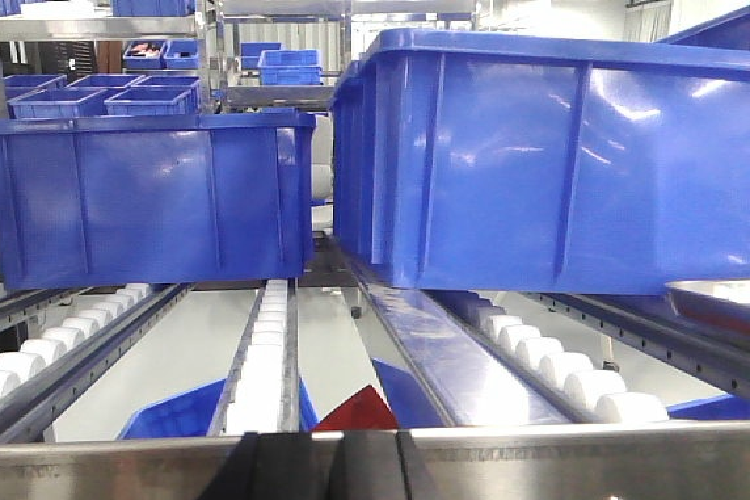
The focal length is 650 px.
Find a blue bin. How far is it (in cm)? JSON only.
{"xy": [521, 163], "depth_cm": 45.8}
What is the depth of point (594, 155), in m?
0.465
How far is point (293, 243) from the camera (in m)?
0.685
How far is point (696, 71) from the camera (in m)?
0.446
